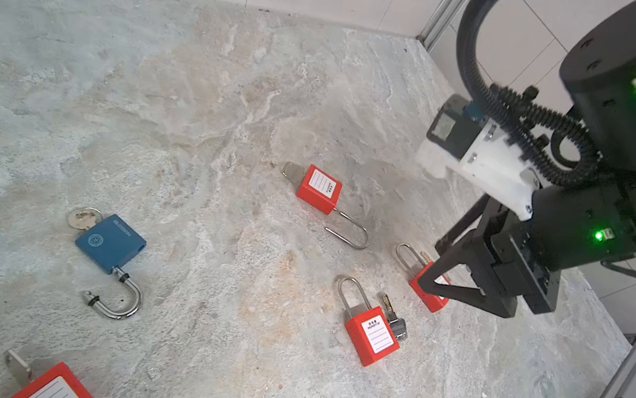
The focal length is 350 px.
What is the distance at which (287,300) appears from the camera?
0.34m

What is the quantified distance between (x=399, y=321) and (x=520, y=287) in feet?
0.54

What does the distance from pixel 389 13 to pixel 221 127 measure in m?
0.53

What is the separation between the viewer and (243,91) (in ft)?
1.58

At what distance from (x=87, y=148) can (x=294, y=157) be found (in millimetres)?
216

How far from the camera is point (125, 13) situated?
465 mm

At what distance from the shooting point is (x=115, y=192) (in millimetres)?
327

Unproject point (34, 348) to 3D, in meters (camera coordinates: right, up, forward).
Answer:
(-0.197, -0.097, 0.236)

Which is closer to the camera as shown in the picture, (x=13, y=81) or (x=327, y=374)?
(x=327, y=374)

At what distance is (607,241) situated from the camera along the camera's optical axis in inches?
8.44

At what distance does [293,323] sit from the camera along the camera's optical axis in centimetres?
32.8

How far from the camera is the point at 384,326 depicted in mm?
347

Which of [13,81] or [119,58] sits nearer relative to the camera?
[13,81]

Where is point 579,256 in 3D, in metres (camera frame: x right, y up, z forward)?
(0.176, -0.037, 0.228)

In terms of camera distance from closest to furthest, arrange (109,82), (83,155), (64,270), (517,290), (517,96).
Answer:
(517,96) < (517,290) < (64,270) < (83,155) < (109,82)

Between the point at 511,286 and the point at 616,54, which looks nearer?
the point at 616,54

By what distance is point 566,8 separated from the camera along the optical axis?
67.9cm

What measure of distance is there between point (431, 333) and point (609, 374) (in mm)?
352

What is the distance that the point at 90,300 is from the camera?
0.26 m

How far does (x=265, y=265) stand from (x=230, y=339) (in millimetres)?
79

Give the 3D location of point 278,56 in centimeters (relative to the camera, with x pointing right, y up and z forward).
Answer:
(-6.1, 19.7, 56.3)

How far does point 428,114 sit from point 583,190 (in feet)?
1.59

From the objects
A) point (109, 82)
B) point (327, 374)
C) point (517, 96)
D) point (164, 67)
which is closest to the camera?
point (517, 96)
